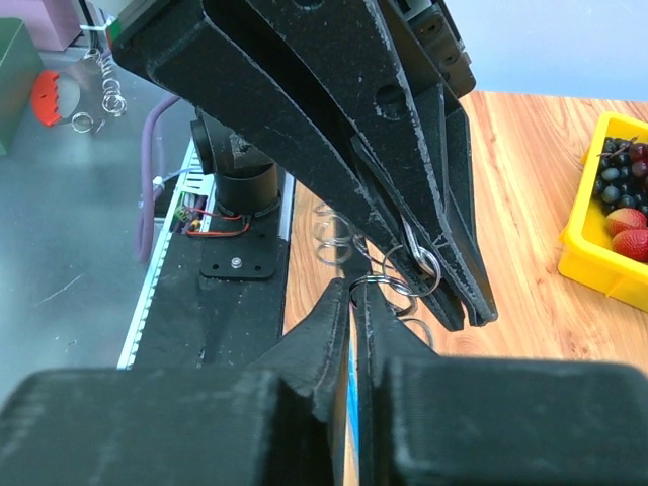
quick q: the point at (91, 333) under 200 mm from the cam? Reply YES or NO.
NO
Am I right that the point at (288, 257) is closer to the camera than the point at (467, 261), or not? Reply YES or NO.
NO
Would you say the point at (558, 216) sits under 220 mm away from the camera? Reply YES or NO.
NO
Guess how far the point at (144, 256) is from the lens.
433 mm
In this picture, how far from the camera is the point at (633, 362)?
379 mm
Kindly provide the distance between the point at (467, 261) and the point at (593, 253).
321 mm
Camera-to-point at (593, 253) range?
379 mm
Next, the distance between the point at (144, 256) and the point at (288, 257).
138 mm
